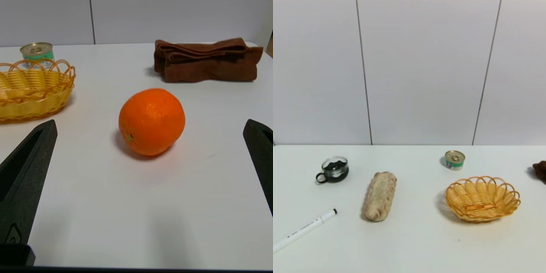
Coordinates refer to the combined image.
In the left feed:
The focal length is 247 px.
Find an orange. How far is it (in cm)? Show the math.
Pixel: (152, 121)
Edges: (127, 145), (175, 97)
Apparent size = √((175 − 127)² + (145 − 97)²) = 68 px
Physical size ≈ 7.7 cm
Distance = focal length × physical size / apparent size = 247 × 7.7 / 68 = 28.0 cm
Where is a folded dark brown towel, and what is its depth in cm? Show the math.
Pixel: (206, 59)
Edges: (154, 61), (260, 59)
Apparent size = √((260 − 154)² + (61 − 59)²) = 106 px
Physical size ≈ 17.8 cm
Distance = focal length × physical size / apparent size = 247 × 17.8 / 106 = 41.5 cm
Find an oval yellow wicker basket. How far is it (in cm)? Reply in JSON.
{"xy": [11, 110], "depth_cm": 34.1}
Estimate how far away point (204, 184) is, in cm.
26.2
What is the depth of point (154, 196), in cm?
25.3
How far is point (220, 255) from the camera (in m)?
0.203
